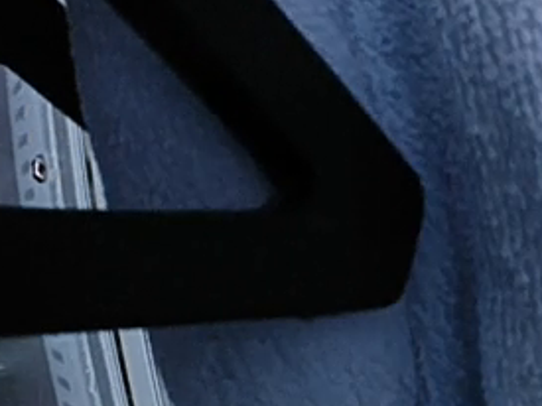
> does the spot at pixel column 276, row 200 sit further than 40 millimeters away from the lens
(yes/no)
yes
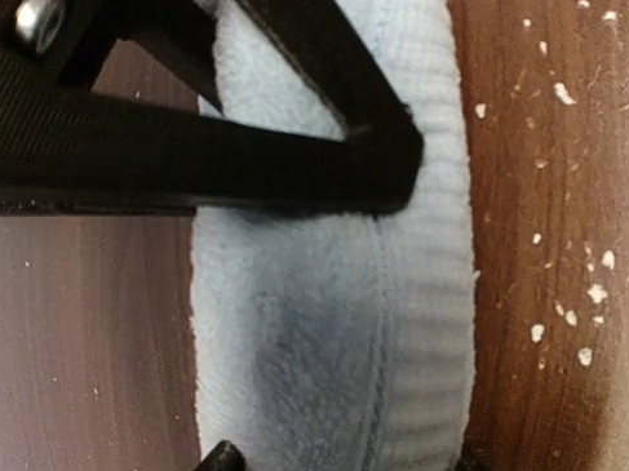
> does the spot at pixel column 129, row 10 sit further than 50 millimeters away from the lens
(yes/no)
yes
